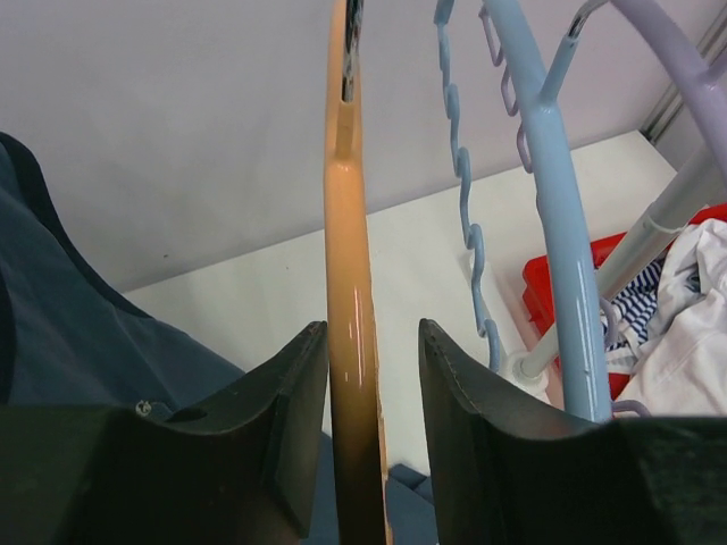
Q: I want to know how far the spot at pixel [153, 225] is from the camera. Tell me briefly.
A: Maybe 56.9 cm.
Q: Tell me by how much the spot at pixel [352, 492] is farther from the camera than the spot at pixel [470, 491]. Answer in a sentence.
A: I'd say 4.4 cm.
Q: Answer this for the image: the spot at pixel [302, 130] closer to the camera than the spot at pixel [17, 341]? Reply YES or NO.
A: NO
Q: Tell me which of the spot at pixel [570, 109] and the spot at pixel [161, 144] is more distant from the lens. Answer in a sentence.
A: That's the spot at pixel [570, 109].
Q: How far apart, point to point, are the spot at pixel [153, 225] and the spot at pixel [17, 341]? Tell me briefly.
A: Estimated: 32.1 cm.
